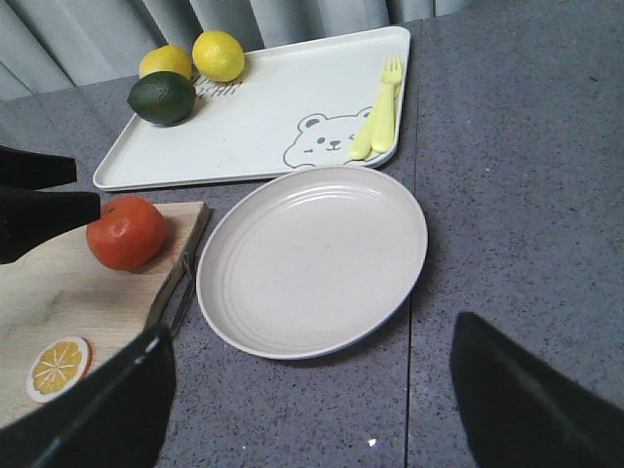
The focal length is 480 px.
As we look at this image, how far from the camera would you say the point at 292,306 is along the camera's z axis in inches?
15.36

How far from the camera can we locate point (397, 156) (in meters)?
0.478

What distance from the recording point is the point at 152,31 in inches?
29.79

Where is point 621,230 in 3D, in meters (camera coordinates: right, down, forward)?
(0.228, 0.006, 0.354)

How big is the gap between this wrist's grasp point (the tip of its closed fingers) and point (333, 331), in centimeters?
24.9

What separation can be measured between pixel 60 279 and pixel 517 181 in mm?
439

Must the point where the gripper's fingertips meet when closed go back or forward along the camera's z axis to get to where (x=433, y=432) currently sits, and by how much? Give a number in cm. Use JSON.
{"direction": "forward", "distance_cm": 18.2}

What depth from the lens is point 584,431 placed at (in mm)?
67

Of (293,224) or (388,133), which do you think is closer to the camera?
(293,224)

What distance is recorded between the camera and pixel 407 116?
1.693 feet

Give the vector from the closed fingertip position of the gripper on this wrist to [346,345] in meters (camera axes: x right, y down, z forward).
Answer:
(0.023, 0.052, 0.211)

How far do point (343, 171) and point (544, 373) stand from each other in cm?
37.4

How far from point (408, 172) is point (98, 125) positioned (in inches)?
19.21

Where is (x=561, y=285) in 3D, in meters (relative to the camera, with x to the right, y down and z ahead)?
(0.176, 0.044, 0.338)

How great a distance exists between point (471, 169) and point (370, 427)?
0.805 feet

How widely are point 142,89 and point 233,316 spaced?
14.20 inches

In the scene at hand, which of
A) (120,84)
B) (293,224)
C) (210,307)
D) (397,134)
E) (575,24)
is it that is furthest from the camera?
(120,84)

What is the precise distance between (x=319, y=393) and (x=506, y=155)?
26.8 cm

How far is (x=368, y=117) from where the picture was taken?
520 millimetres

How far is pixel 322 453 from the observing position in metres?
0.310

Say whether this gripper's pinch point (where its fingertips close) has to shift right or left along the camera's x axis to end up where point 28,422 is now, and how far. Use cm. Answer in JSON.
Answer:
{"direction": "left", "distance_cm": 4.6}

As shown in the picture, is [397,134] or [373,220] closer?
[373,220]

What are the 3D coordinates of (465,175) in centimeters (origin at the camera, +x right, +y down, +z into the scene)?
(14.1, -4.3, 43.5)

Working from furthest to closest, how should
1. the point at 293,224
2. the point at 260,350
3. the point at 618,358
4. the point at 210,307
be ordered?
1. the point at 293,224
2. the point at 210,307
3. the point at 260,350
4. the point at 618,358

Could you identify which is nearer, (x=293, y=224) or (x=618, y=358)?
(x=618, y=358)

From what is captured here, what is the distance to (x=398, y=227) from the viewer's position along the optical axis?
15.82 inches

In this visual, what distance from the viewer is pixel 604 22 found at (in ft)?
1.723
